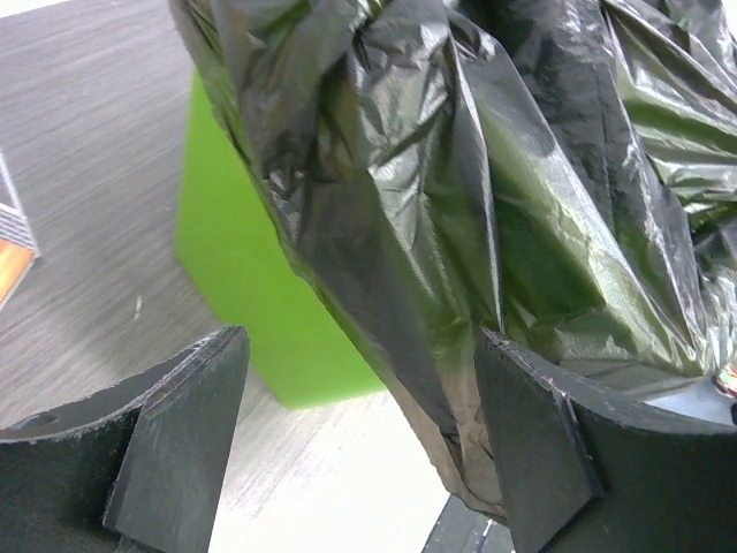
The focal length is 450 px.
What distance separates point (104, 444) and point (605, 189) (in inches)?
6.38

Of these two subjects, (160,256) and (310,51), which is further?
(160,256)

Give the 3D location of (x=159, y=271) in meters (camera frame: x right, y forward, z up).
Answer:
(-0.208, 0.447, 0.008)

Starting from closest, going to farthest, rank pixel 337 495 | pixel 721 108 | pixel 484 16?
pixel 484 16 < pixel 721 108 < pixel 337 495

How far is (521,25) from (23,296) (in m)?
0.430

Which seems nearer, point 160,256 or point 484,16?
point 484,16

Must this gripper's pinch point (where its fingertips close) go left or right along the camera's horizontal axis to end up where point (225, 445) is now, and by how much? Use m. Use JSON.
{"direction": "left", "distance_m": 0.037}

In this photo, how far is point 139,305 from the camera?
1.398ft

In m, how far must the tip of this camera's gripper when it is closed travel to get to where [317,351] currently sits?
0.225

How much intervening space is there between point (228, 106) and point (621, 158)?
0.146m

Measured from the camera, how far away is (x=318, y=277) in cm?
17.3

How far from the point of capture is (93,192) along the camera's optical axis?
1.465 ft

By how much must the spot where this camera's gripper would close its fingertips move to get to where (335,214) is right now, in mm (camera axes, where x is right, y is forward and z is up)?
(-8, 4, 40)

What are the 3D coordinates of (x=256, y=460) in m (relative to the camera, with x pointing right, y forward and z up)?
(-0.106, 0.422, -0.170)

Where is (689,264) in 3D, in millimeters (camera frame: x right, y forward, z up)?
(116, 162, 5)

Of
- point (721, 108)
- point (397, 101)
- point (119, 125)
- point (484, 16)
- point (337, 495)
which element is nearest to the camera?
point (397, 101)

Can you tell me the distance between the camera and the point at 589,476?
0.072m

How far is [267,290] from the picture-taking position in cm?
36.9

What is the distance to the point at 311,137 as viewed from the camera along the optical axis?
0.483 feet

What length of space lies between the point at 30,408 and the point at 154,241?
7.11 inches

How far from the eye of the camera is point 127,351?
0.407 metres

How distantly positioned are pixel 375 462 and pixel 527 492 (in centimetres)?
40.4

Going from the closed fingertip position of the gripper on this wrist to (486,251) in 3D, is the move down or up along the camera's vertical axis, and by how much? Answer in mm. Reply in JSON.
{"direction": "up", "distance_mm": 27}

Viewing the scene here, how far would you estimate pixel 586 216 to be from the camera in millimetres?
135

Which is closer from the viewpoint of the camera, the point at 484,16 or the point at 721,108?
the point at 484,16

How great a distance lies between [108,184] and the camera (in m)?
0.456

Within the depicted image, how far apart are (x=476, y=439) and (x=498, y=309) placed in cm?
5.4
